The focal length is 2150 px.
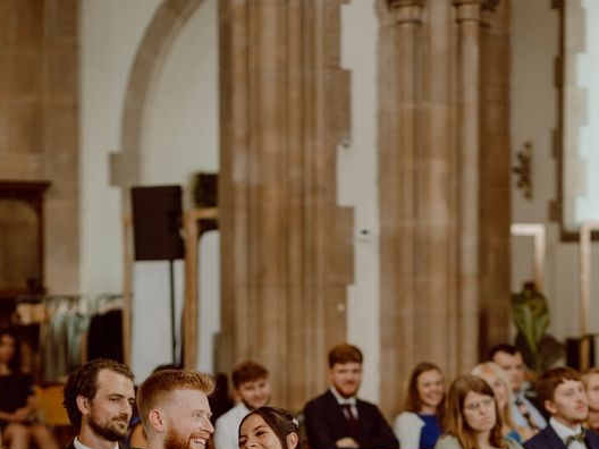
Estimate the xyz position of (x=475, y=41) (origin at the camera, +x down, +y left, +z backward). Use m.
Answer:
(-1.10, -1.06, -12.91)

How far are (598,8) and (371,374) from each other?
6371mm

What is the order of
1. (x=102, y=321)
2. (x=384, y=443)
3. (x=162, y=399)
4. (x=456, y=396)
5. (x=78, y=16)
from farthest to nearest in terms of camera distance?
(x=78, y=16) → (x=102, y=321) → (x=384, y=443) → (x=456, y=396) → (x=162, y=399)

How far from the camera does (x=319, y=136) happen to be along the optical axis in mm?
13055

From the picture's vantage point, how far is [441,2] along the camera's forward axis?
509 inches

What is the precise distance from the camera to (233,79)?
13.3 m

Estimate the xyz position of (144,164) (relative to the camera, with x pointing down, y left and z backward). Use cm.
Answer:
(-61, 158, -2200)

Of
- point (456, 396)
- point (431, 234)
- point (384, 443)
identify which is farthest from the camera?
point (431, 234)

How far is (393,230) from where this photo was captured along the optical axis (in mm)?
13045

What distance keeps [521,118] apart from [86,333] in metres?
4.28

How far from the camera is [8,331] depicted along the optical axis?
1459 centimetres

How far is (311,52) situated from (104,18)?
8708 mm

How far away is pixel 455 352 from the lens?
12928 millimetres

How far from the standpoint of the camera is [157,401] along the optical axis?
17.4ft

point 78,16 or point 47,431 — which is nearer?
point 47,431

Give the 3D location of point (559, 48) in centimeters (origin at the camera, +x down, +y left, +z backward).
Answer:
(-154, -227, -1876)

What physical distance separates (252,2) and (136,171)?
8732mm

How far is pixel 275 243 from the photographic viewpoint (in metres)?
13.1

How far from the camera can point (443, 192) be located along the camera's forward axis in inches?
510

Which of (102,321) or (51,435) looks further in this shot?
(102,321)

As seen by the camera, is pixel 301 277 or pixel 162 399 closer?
pixel 162 399

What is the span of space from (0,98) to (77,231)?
153 cm

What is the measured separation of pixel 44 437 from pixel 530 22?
661cm
